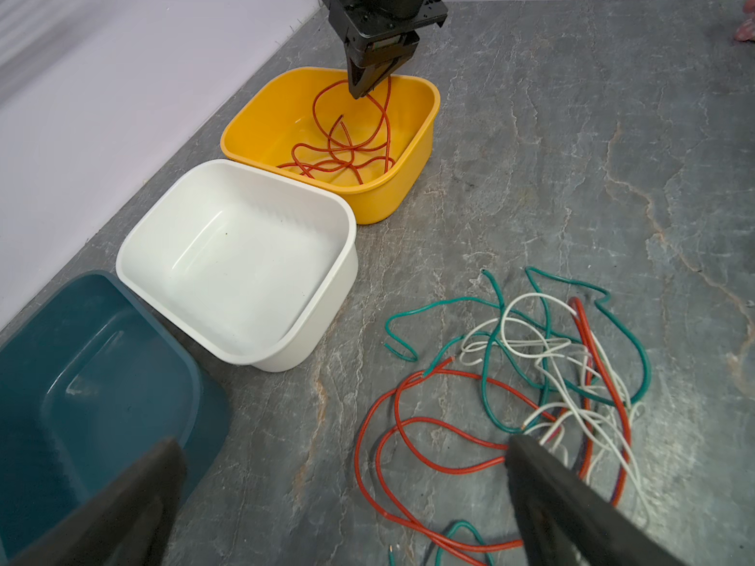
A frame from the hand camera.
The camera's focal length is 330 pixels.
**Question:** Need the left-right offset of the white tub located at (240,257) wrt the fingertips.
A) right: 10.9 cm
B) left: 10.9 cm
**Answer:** B

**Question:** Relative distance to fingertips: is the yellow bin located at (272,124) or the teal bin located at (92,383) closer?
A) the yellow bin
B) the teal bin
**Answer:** B

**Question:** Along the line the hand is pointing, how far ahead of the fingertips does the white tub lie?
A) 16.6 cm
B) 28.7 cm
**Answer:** B

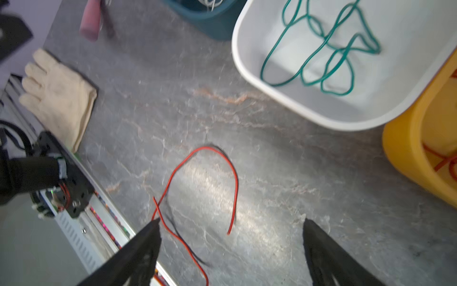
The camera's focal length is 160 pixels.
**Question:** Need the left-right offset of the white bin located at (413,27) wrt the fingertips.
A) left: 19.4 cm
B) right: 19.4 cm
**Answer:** B

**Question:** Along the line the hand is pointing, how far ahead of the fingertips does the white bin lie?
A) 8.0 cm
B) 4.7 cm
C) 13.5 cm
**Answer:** C

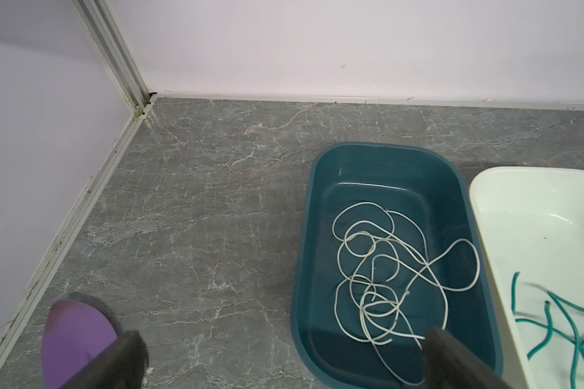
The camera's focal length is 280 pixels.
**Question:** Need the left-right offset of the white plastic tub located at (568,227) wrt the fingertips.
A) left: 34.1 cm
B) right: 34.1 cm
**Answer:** B

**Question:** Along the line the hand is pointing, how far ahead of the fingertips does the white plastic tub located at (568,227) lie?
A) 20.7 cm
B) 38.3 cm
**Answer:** A

